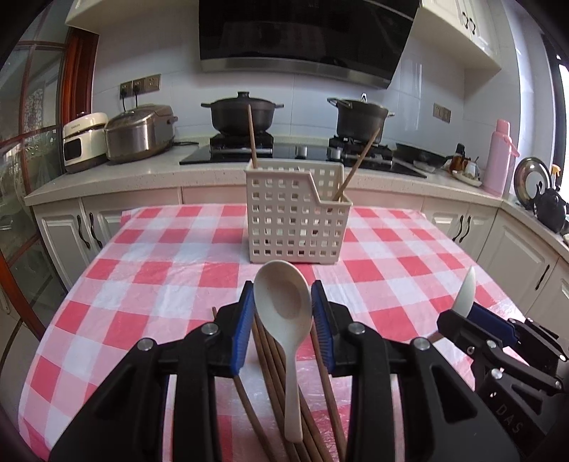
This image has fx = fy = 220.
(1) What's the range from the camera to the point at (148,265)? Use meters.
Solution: Approximately 0.313 meters.
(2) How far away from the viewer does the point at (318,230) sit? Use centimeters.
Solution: Estimated at 31.8 centimeters.
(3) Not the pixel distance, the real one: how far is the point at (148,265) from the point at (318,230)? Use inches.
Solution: Roughly 11.1 inches in a straight line.
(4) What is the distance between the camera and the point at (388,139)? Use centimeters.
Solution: Its depth is about 107.6 centimeters.
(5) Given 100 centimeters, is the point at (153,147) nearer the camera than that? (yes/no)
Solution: yes
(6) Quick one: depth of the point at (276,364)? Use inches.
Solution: Roughly 7.6 inches.
